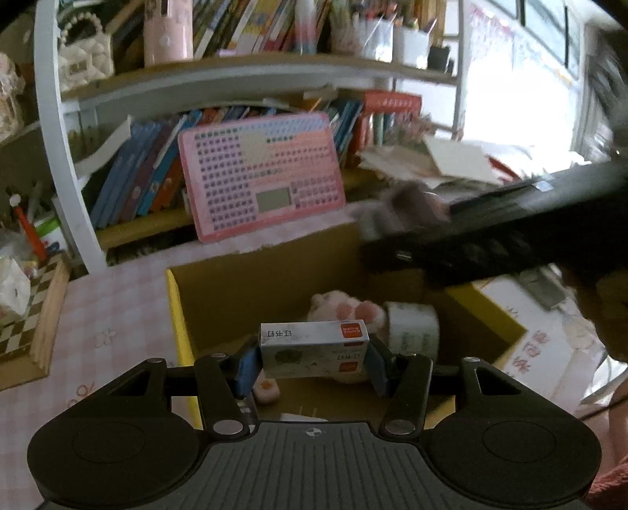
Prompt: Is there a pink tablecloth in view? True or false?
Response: True

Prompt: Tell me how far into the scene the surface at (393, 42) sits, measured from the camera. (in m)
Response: The surface at (393, 42) has a depth from the camera of 0.492 m.

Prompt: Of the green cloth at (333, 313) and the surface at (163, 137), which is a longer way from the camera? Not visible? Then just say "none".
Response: none

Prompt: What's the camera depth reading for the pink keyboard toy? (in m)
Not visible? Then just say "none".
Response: From where the picture was taken, the pink keyboard toy is about 0.535 m away.

